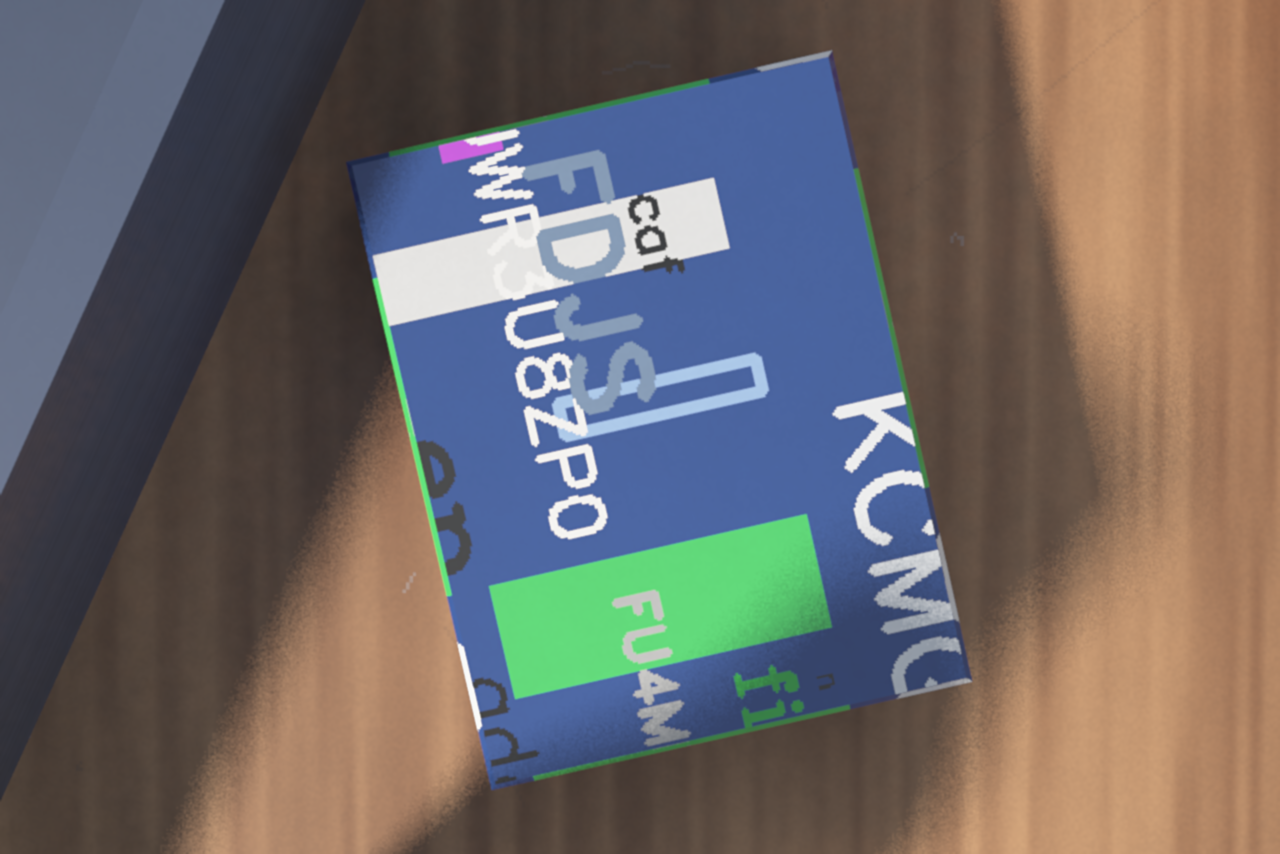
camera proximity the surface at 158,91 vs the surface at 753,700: the surface at 158,91
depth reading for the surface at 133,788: 12.2 in
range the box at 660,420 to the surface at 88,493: 3.1 in
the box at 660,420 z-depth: 11.0 in
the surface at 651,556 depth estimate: 11.1 in
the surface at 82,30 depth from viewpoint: 11.9 in
